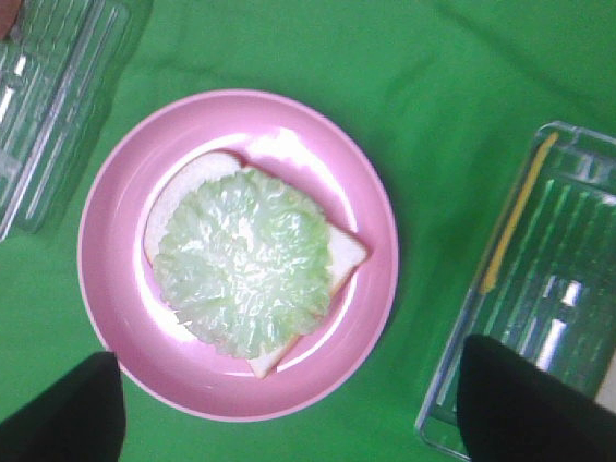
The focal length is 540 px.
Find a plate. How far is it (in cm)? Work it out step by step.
Position in the image: (274, 131)
Edges: (237, 89), (237, 421)
Apparent span = 421 − 89 = 332 px
Real span ≈ 21.1 cm
Distance from the camera = focal length × real span / apparent span = 540 × 21.1 / 332 = 34.3 cm
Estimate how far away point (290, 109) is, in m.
0.34
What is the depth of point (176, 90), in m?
0.38
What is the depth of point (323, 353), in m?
0.36
